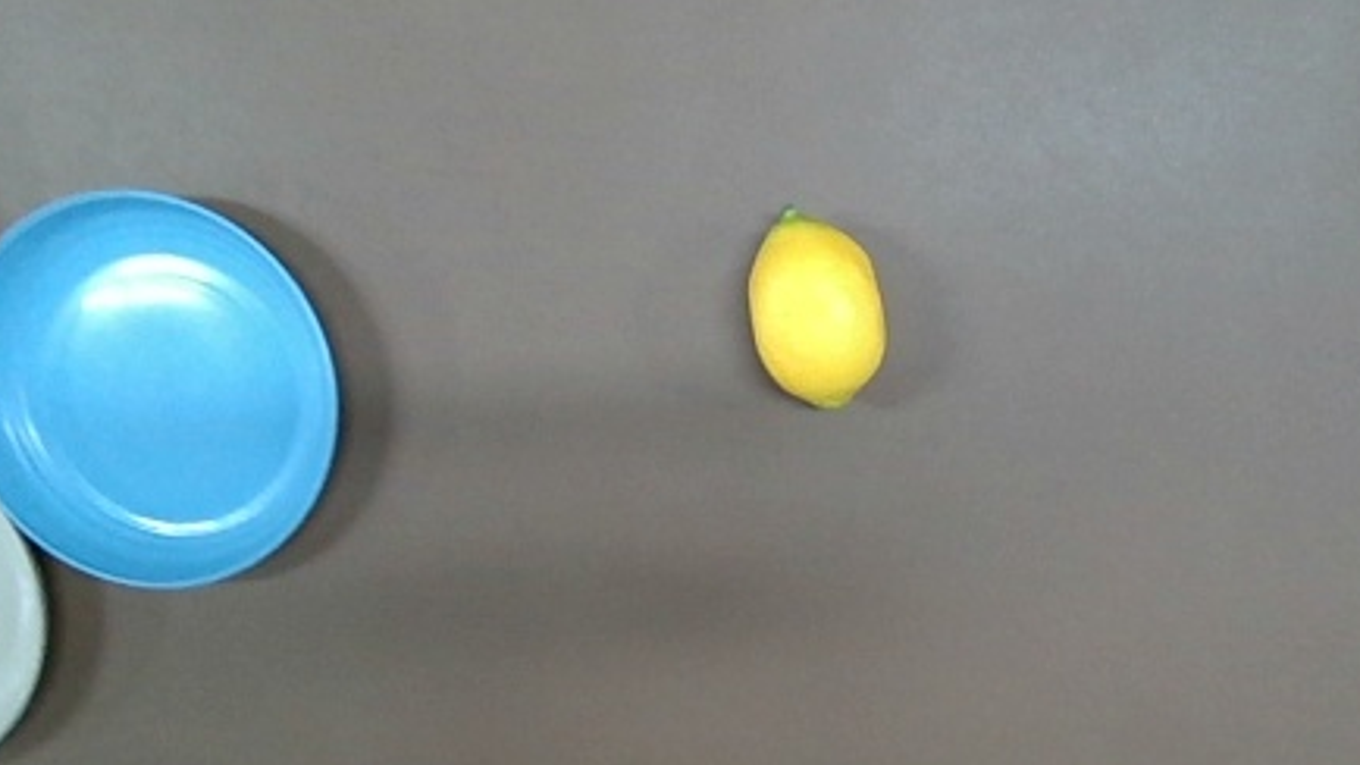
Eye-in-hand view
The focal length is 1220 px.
Choose the object that is smaller in real life, the lemon or the blue plate at <139, 355>.
[1] the lemon
[2] the blue plate
1
The blue plate at <139, 355> stays where it is. Does the lemon need to be moved left or right to reach it?
[1] right
[2] left
2
